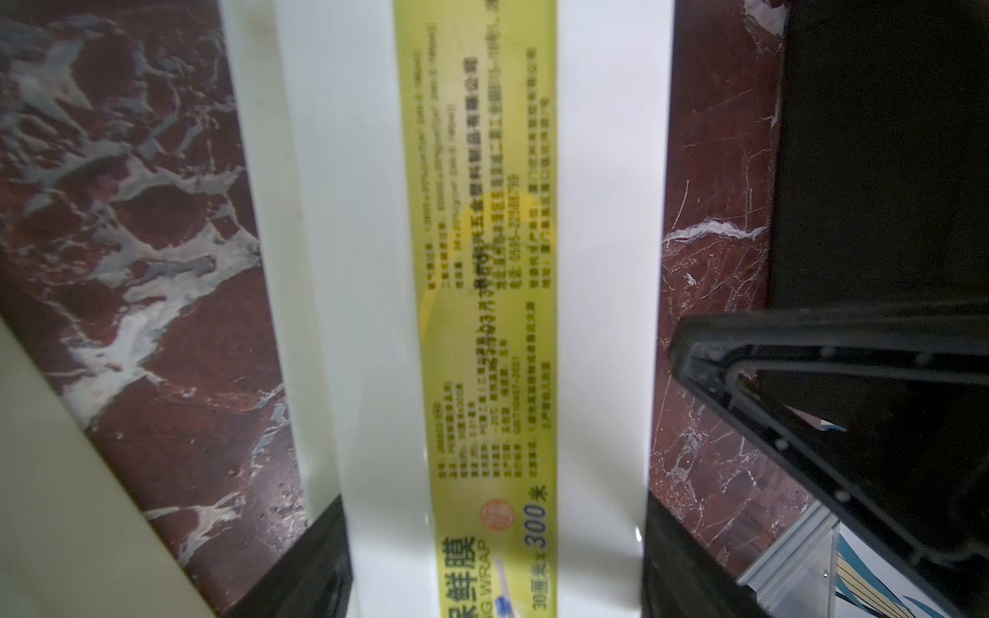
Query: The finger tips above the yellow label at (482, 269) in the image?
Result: No.
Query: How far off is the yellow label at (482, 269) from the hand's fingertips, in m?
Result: 0.063 m.
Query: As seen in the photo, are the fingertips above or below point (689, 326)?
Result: Below.
